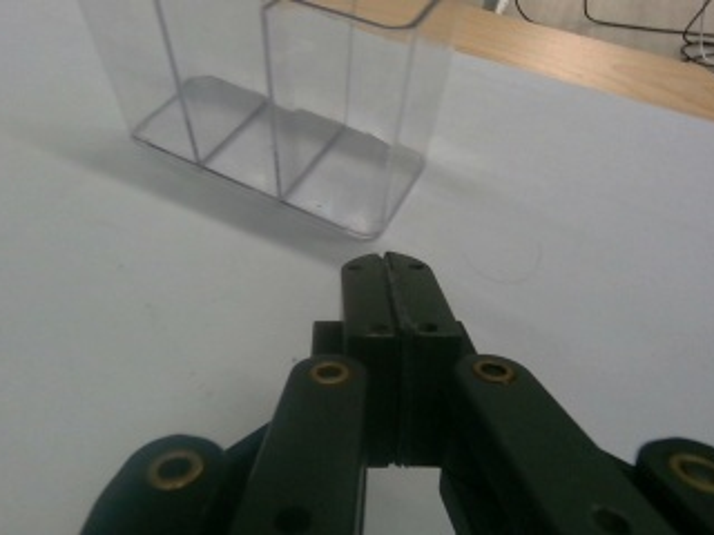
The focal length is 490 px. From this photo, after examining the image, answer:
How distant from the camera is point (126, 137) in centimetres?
22.0

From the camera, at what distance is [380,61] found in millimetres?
139

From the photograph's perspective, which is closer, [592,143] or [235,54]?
[235,54]

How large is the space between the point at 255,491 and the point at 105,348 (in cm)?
13.1

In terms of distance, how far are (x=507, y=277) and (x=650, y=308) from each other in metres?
0.05

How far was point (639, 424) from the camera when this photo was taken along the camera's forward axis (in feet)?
0.52

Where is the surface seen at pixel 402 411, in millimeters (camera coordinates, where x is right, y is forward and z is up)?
(7, 79, -23)

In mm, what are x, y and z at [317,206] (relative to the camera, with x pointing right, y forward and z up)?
(-16, 197, 25)

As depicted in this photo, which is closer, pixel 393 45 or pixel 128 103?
pixel 393 45

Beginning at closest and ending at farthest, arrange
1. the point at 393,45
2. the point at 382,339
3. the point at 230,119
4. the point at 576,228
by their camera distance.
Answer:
the point at 382,339, the point at 393,45, the point at 230,119, the point at 576,228

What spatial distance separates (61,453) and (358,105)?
0.14 m

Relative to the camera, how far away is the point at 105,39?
0.18 metres

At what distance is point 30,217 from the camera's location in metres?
0.19

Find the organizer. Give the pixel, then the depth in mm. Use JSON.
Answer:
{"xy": [280, 123], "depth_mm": 170}

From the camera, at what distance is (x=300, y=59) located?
0.483 ft

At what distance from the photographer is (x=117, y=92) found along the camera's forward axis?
20.2cm

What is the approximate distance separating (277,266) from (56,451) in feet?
0.30

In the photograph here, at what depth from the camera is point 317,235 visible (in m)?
0.19
